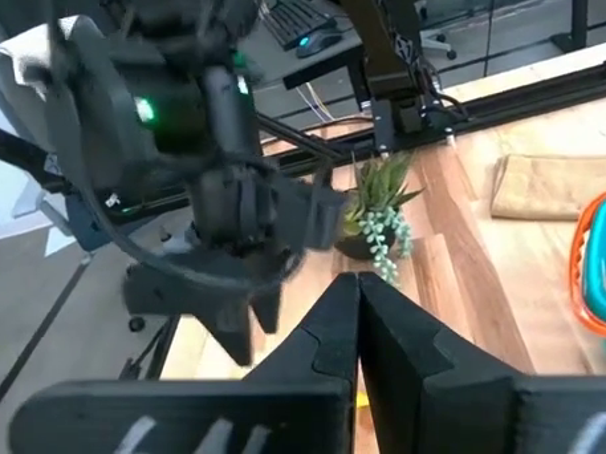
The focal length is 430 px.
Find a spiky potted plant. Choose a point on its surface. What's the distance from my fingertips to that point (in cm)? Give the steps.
Where the fingertips would meet: at (362, 289), depth ≈ 10.9 cm
Spiky potted plant: at (378, 228), depth ≈ 50.2 cm
Forward = object depth − fingertip depth = 50.2 − 10.9 = 39.3 cm
Right of the fingertips ≈ 5.6 cm
Down from the fingertips ≈ -0.4 cm
Straight-line distance = √(forward² + right² + down²) = √(39.3² + 5.6² + (-0.4)²) = 39.7 cm
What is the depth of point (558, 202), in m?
0.515
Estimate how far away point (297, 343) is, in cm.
6.9
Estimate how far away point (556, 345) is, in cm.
39.2
